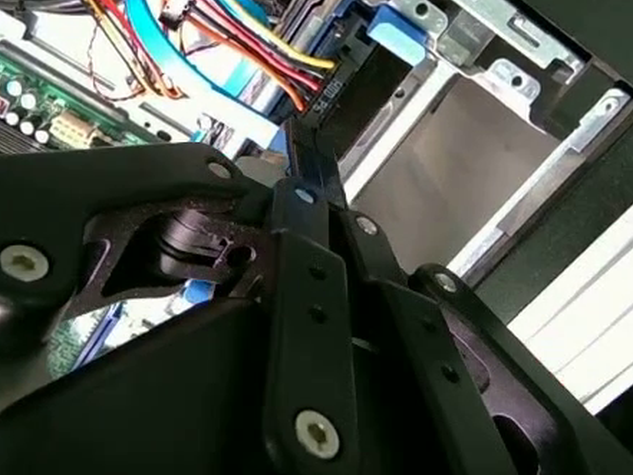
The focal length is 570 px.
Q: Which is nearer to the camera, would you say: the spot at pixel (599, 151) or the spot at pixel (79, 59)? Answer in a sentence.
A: The nearer one is the spot at pixel (599, 151).
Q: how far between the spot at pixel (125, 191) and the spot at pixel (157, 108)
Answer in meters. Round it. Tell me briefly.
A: About 0.24 m, straight-line.
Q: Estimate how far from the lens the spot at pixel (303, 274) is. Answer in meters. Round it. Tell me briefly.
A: Depth: 0.09 m.
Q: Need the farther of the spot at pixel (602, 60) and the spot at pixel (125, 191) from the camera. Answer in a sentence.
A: The farther one is the spot at pixel (602, 60).
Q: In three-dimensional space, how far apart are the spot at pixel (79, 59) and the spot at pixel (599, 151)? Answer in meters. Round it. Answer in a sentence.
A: That's roughly 0.26 m.
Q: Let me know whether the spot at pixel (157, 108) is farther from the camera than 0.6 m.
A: no
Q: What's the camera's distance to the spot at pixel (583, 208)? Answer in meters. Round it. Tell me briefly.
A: Around 0.17 m.
